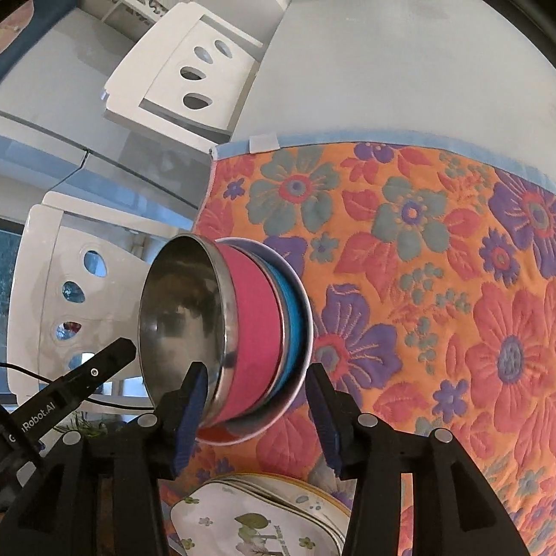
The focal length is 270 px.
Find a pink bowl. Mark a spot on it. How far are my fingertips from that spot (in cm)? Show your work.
Where the fingertips would meet: pixel (255, 375), depth ≈ 12.9 cm
Pink bowl: pixel (258, 352), depth ≈ 13.2 cm
Forward = object depth − fingertip depth = 13.2 − 12.9 = 0.3 cm
Right of the fingertips ≈ 0.2 cm
Down from the fingertips ≈ -1.2 cm
Total distance = √(forward² + right² + down²) = √(0.3² + 0.2² + (-1.2)²) = 1.3 cm
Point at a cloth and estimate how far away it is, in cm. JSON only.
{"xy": [444, 273], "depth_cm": 16.1}
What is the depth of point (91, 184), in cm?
71.9
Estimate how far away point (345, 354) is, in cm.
19.4
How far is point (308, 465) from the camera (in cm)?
19.3
